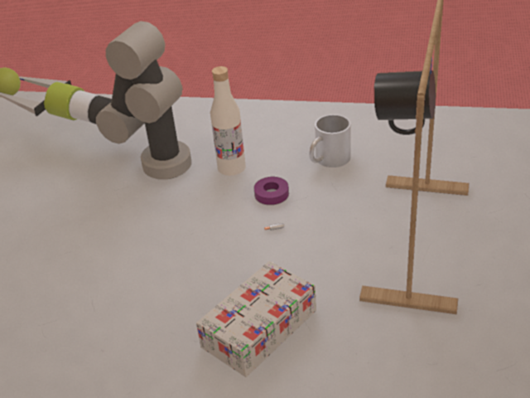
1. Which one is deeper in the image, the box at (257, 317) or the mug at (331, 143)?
The mug.
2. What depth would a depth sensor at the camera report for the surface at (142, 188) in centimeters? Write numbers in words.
One hundred fifty-eight centimetres.
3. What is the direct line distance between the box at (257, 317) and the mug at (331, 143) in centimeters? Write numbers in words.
Forty-nine centimetres.
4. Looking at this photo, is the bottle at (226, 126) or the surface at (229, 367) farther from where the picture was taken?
The bottle at (226, 126).
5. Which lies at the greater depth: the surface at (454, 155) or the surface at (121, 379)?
The surface at (454, 155).
